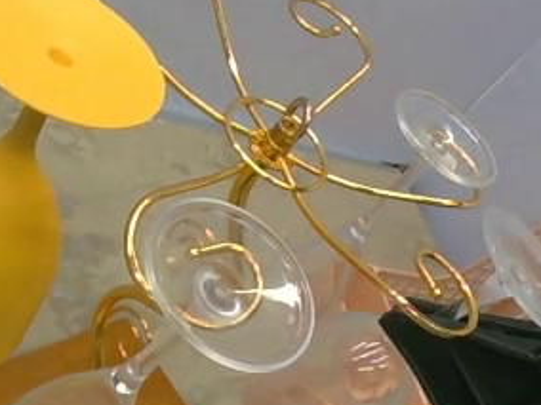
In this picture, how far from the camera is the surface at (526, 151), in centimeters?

100.4 cm

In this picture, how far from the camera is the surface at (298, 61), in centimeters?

90.8 cm

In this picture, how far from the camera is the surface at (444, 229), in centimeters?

106.5 cm

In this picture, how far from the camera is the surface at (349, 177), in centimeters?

102.3 cm

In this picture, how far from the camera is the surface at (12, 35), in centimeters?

26.6 cm

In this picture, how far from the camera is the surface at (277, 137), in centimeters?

34.8 cm

